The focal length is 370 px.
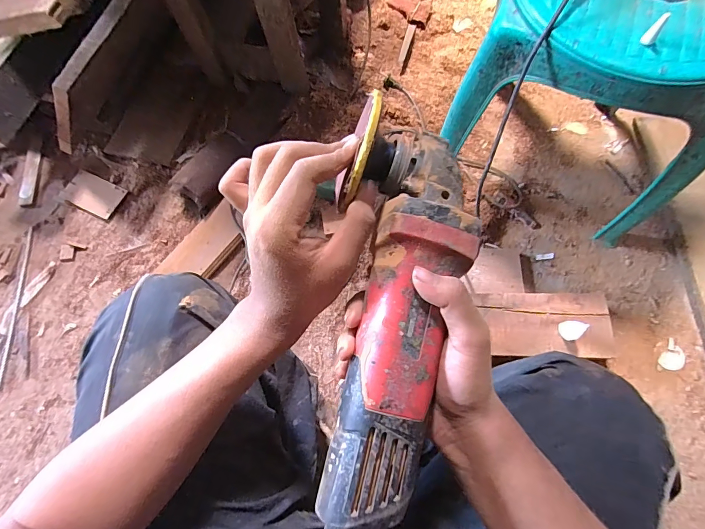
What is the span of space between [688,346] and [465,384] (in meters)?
0.766

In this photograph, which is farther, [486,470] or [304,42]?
[304,42]

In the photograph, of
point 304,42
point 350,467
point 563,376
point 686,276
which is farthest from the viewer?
point 304,42

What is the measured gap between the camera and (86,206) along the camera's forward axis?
90.0 cm

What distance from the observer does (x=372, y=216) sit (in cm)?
25.5

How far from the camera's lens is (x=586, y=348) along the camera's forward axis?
68.7 centimetres

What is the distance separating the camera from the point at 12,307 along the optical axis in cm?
82.5

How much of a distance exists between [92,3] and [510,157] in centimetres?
94.1

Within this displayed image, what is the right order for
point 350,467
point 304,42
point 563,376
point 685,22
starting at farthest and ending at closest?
point 304,42
point 685,22
point 563,376
point 350,467

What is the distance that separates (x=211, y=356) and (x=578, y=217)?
854 mm

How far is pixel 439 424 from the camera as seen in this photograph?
26.4cm

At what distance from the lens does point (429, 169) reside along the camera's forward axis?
0.851ft

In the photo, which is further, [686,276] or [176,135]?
[176,135]

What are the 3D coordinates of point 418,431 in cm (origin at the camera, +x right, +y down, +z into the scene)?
(4.2, 10.6, 23.7)

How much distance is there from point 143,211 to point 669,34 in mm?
1013

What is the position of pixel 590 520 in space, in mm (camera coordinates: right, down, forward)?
(157, 170, 247)

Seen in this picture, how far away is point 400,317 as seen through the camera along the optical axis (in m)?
0.242

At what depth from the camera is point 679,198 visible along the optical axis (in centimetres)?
79.2

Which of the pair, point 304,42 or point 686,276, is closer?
point 686,276

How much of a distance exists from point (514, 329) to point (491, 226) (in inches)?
9.66

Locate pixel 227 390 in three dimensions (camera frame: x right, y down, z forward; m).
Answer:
(-0.093, 0.094, 0.277)

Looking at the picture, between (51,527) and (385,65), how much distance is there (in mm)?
1074

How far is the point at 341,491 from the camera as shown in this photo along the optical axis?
22.9cm
